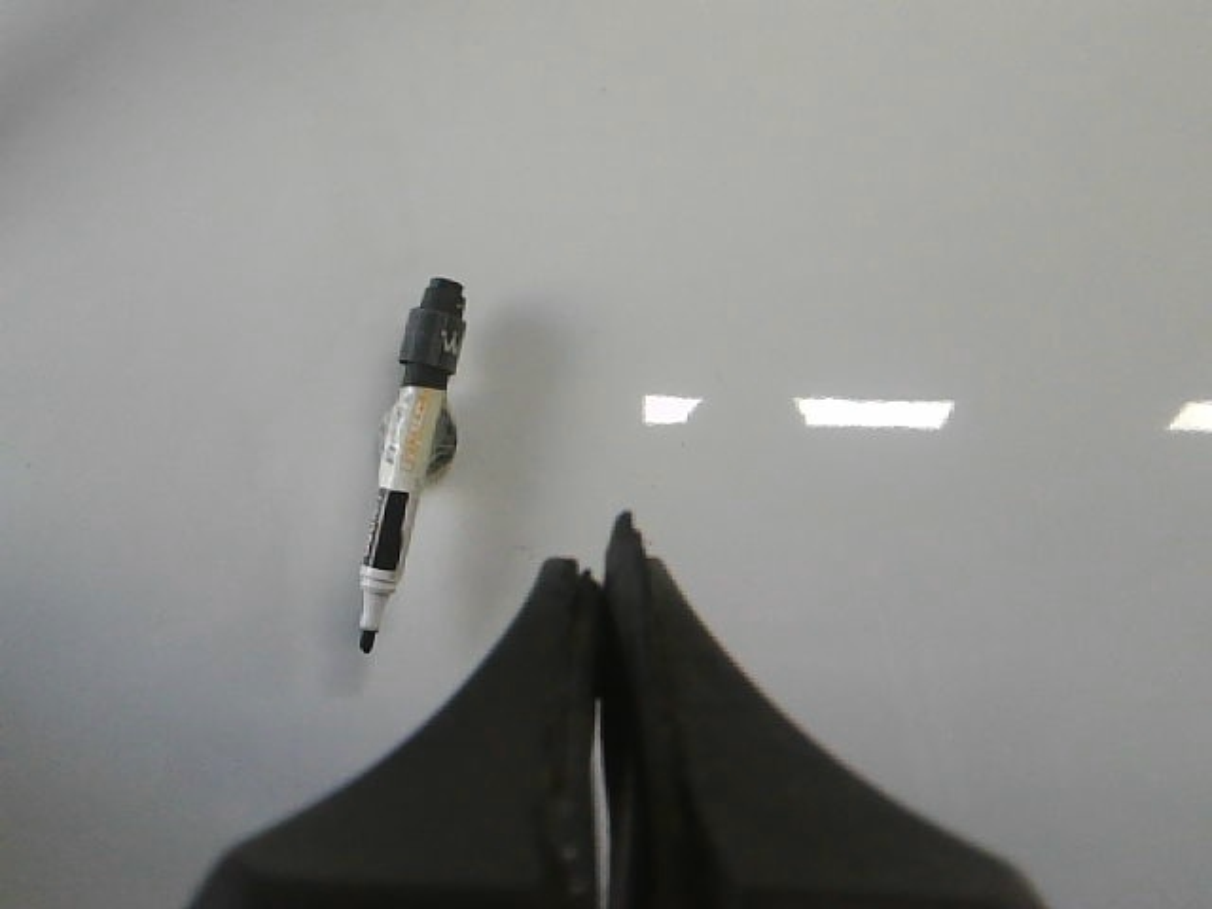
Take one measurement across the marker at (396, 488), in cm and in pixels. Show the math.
Physical span ≈ 13.8 cm
Opposite edges: (359, 645), (446, 280)
Span in pixels = √((446 - 359)² + (645 - 280)²) = 375 px
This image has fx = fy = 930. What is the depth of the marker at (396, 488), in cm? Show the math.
Depth = focal length × physical span / span in pixels = 930 × 13.8 / 375 = 34.2 cm
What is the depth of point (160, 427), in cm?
36.1
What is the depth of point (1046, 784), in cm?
35.3
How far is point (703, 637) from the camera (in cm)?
10.1
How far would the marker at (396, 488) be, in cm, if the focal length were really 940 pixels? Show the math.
Depth = focal length × physical span / span in pixels = 940 × 13.8 / 375 = 34.6 cm
